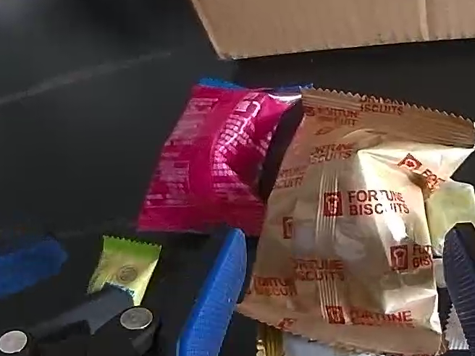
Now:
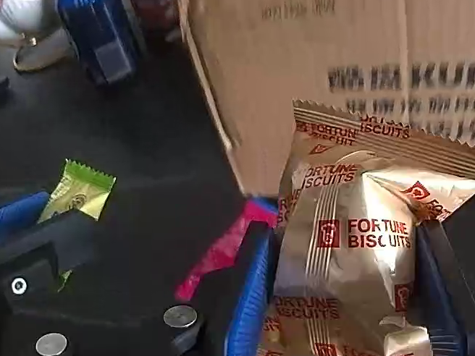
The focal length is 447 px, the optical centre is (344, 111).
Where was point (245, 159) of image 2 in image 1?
[215, 7]
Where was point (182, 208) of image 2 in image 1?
[152, 87]
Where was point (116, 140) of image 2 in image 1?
[88, 31]
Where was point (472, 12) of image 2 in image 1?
out of view
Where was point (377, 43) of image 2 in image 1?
out of view
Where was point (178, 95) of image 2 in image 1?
out of view
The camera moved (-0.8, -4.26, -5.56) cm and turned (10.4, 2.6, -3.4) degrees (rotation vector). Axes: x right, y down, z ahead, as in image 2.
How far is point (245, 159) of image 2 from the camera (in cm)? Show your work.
In image 1: (215, 7)
Lens distortion: too large to triangulate
Estimated depth ~ 24.9 cm
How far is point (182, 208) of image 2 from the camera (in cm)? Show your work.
In image 1: (152, 87)
Lens distortion: too large to triangulate
Estimated depth ~ 27.8 cm
